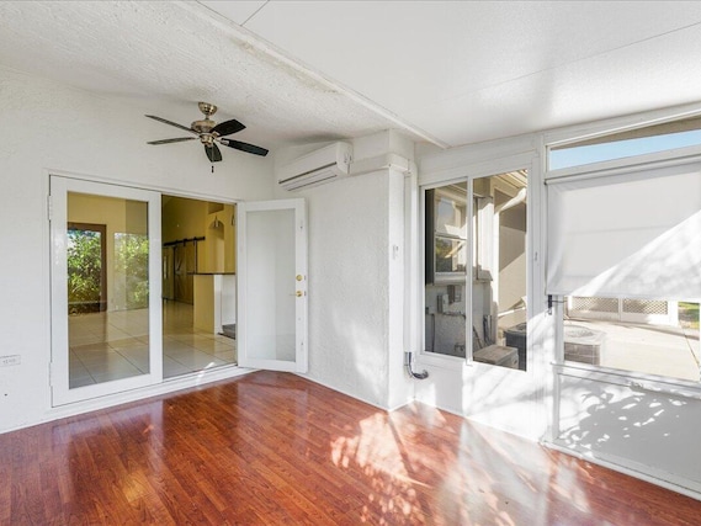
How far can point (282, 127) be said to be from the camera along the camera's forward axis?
3437mm

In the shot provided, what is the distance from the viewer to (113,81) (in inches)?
103

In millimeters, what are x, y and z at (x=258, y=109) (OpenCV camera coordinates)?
(-825, -1367, 2991)

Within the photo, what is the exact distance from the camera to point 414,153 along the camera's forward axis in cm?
358

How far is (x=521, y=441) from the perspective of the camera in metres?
2.80

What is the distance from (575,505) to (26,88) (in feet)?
16.0

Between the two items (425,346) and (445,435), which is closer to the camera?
(445,435)

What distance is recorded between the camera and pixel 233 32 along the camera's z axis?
5.80ft

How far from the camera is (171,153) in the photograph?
11.6ft

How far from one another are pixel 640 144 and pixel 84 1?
3.54 m

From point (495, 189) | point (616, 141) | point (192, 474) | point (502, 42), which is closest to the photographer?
point (502, 42)

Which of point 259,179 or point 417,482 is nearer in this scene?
point 417,482

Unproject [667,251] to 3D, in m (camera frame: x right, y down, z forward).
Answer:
(2.09, -0.07, 2.36)

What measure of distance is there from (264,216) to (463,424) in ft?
10.5

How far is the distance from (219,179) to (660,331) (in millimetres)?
4234

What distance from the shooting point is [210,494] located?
2.01 meters

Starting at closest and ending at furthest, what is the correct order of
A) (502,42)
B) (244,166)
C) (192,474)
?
1. (502,42)
2. (192,474)
3. (244,166)

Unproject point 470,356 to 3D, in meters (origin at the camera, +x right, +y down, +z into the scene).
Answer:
(1.12, 0.88, 3.27)

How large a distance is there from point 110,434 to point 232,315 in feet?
11.9

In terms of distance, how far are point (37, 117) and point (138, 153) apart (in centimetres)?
77

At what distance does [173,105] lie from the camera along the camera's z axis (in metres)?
3.02

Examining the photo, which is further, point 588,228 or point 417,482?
point 588,228

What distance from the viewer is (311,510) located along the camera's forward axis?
1916 mm
